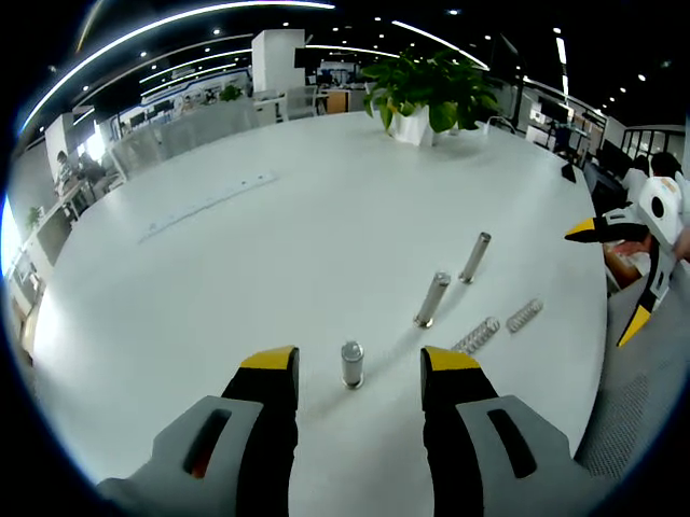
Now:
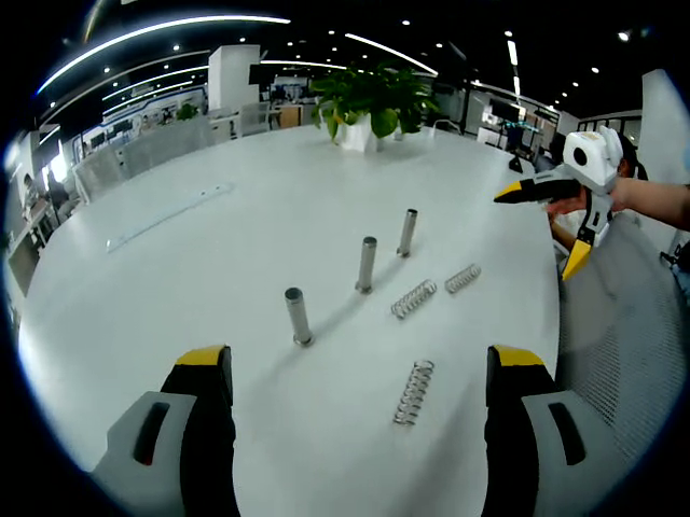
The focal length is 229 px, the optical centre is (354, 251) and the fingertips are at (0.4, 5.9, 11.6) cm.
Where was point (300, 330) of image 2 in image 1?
[349, 372]
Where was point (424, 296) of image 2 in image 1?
[486, 336]
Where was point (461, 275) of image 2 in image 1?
[524, 311]
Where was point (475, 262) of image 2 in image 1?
[537, 295]
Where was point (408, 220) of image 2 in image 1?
[478, 245]
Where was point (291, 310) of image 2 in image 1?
[343, 355]
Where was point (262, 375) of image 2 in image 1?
[310, 410]
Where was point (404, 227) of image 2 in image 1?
[473, 252]
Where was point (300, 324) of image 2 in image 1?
[350, 368]
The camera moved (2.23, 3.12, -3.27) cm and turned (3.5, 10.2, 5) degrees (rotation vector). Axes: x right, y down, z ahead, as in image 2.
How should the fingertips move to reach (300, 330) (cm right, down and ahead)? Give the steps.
Match in image 1: (349, 372)
Lens distortion: too large to triangulate
Depth ≈ 15.4 cm
Right of the camera ≈ -3.9 cm
Down from the camera ≈ 5.7 cm
From the fingertips = (right, down, depth) - fingertips = (-3.9, 5.7, 15.4) - (0.4, 5.9, 11.6) = (-4.3, -0.2, 3.8) cm
Would closing now pinch that exact spot? no
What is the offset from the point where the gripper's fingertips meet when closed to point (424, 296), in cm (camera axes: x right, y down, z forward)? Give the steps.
Match in image 1: (486, 336)
Lens distortion: too large to triangulate
Depth ≈ 21.3 cm
Right of the camera ≈ 6.8 cm
Down from the camera ≈ 4.5 cm
From the fingertips = (right, down, depth) - fingertips = (6.8, 4.5, 21.3) - (0.4, 5.9, 11.6) = (6.4, -1.4, 9.7) cm
Would closing now pinch that exact spot? no
